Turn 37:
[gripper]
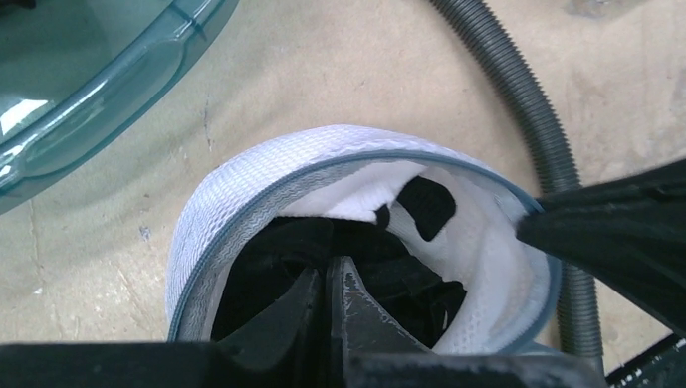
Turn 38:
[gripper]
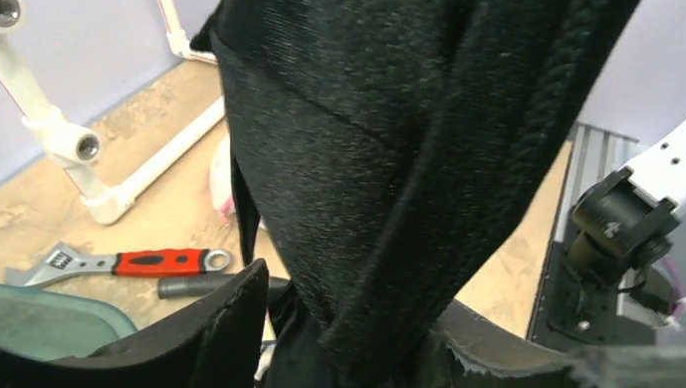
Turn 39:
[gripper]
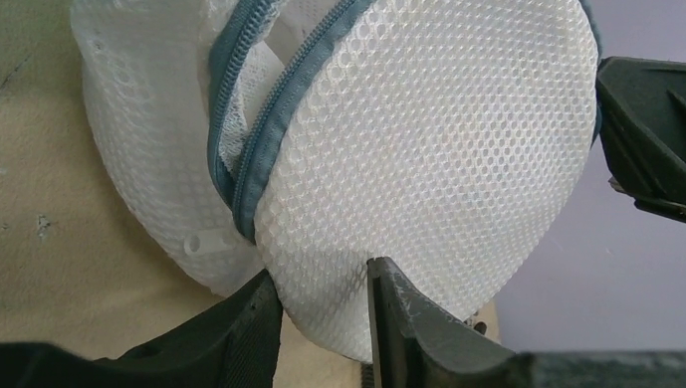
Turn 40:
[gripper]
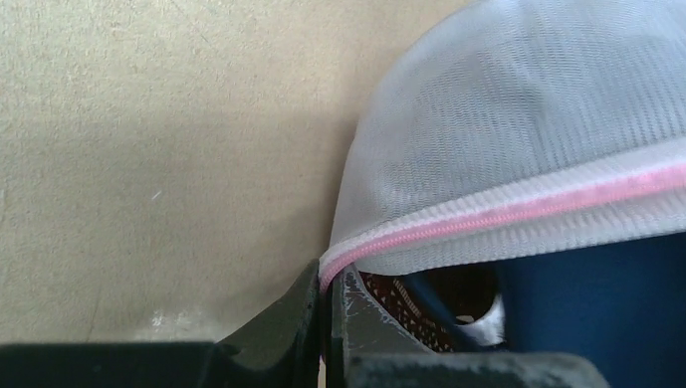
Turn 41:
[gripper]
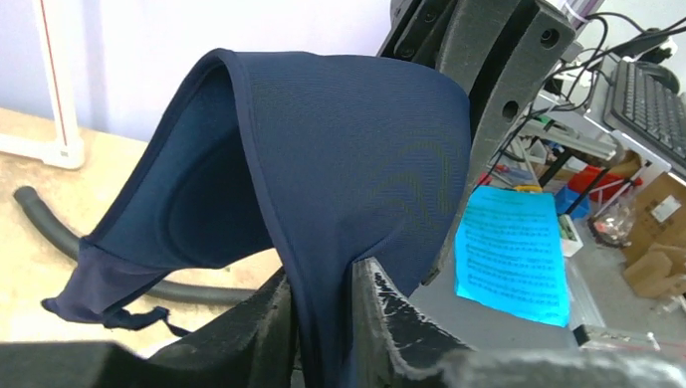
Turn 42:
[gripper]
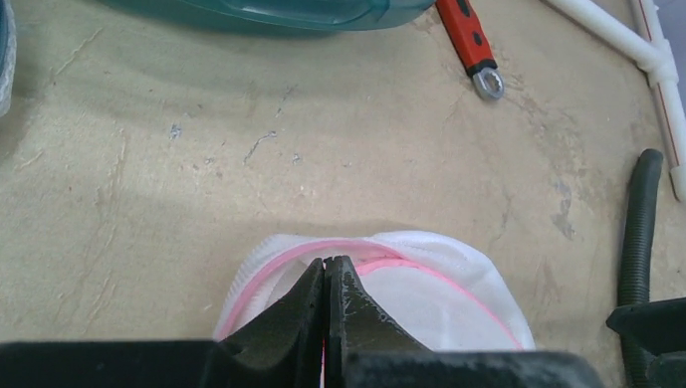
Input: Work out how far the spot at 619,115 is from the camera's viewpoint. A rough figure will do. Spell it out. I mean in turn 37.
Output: thirty-one centimetres
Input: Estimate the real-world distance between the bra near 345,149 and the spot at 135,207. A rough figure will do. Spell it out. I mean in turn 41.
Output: nine centimetres
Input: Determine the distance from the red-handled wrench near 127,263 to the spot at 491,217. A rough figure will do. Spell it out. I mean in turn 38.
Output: fifty-two centimetres
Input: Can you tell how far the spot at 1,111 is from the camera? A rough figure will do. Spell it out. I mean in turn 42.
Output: eighteen centimetres
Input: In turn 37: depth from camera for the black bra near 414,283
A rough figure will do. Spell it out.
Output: nineteen centimetres
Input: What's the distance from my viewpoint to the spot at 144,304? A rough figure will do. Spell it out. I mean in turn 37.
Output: twenty-five centimetres
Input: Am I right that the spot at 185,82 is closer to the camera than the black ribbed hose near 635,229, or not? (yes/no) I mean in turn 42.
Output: yes
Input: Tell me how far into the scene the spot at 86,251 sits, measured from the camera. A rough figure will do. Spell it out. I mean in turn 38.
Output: fifty-three centimetres
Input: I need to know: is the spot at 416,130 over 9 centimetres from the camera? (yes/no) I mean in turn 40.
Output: yes
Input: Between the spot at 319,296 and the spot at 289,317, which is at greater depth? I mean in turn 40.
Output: the spot at 319,296
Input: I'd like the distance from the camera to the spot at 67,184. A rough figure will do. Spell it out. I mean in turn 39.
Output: fifteen centimetres
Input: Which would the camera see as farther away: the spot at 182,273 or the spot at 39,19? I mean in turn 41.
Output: the spot at 182,273
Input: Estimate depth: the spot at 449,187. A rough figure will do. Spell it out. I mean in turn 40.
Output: twelve centimetres
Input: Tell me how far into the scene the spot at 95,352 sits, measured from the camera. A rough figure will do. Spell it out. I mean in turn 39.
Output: fourteen centimetres
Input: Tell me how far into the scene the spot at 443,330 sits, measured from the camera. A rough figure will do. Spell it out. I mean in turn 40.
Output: sixteen centimetres
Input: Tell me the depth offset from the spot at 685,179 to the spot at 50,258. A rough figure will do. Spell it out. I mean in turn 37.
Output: thirteen centimetres
